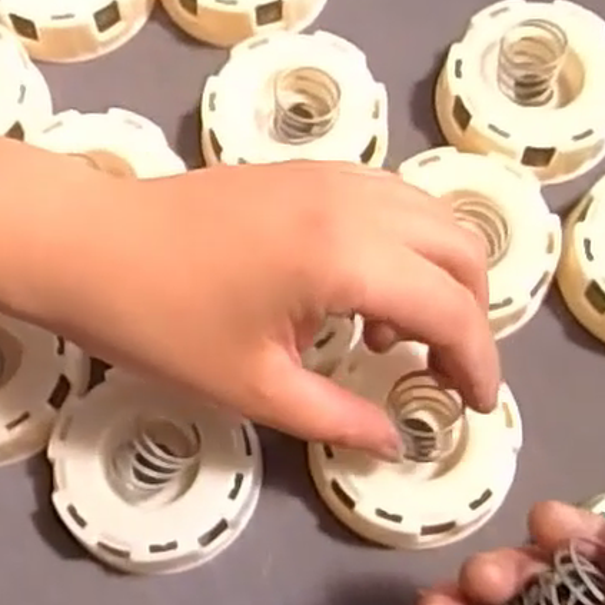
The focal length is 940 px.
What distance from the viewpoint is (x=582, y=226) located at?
32.5cm

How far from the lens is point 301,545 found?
301 mm

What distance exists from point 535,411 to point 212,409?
113 mm

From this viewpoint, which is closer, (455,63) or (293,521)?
(293,521)

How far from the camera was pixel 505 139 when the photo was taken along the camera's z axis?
0.339m

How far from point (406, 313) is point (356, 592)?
0.340 ft

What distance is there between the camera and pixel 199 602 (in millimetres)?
292

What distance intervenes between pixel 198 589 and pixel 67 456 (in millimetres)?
60

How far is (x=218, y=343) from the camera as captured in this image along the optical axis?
0.241 metres

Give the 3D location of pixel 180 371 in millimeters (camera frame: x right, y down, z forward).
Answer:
(-32, 18, 246)

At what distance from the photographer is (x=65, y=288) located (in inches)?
9.42

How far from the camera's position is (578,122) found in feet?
1.115

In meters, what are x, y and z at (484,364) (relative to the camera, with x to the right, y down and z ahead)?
(0.049, 0.017, 0.255)

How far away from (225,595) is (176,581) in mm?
16

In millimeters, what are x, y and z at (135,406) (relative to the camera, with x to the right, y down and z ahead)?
(-54, 34, 299)

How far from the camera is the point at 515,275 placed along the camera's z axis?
0.315 metres

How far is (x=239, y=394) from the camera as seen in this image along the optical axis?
24.9 cm

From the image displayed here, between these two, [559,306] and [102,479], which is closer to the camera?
[102,479]

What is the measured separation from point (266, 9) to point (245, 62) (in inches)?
1.04

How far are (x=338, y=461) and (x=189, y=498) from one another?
0.157 ft
